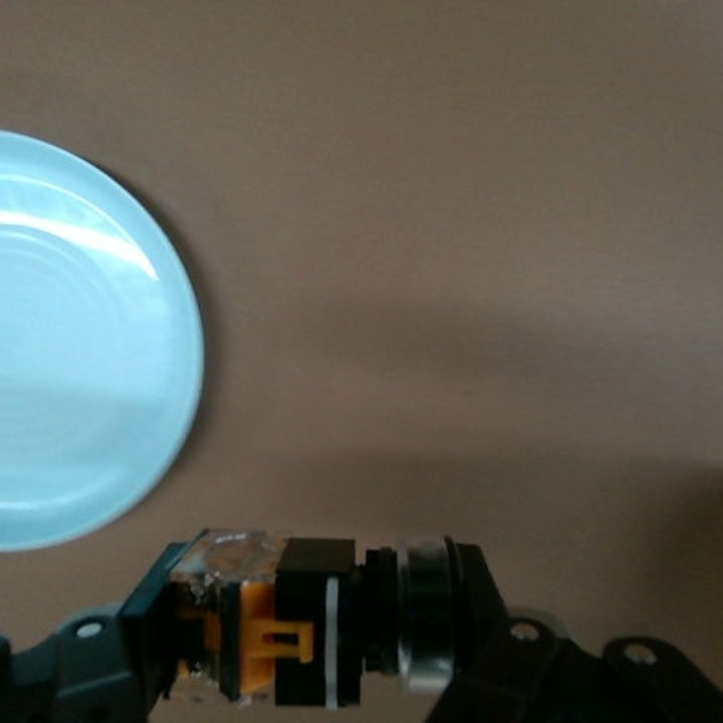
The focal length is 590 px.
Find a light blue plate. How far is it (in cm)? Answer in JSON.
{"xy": [38, 335], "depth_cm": 26.8}
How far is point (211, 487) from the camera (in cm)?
28.9
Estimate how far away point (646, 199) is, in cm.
28.8
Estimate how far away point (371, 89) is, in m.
0.270
